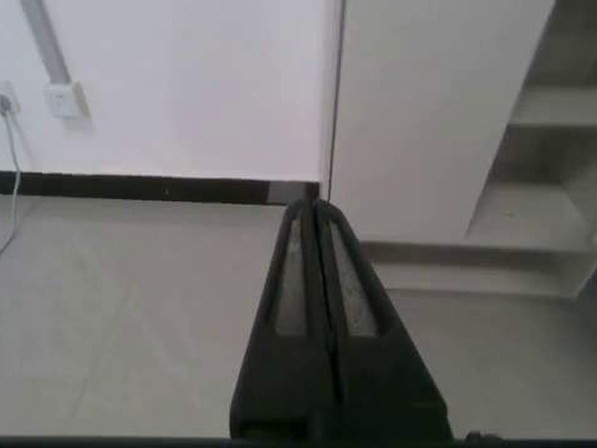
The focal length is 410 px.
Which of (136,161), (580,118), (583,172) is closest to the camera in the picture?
(580,118)

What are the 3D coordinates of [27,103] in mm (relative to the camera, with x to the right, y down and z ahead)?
(-552, -245, 796)

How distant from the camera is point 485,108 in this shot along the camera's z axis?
526 millimetres

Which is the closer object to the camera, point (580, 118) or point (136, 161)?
point (580, 118)

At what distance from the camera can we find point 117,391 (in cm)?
59.9

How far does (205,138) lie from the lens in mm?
836

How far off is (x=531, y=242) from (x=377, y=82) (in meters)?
0.38

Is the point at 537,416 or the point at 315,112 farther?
the point at 315,112

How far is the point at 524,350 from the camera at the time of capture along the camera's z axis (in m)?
0.68

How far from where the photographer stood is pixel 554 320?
73.1 centimetres

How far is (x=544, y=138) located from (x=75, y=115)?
0.92 m

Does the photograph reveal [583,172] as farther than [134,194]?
No

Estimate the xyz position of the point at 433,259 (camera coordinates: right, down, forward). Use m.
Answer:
(0.255, 0.067, 0.786)

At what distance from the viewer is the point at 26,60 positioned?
0.74 metres

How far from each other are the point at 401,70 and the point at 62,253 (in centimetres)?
72.1

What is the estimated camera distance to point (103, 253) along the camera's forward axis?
0.81 metres

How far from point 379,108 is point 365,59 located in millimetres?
68

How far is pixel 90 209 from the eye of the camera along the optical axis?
901 mm

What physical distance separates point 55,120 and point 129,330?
47.2cm

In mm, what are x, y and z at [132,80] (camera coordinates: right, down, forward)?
(-320, -277, 764)

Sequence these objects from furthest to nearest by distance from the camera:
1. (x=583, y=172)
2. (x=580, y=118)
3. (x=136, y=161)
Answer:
(x=136, y=161) > (x=583, y=172) > (x=580, y=118)

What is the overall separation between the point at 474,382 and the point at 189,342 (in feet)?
1.50

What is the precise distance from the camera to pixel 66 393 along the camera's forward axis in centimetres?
59.3
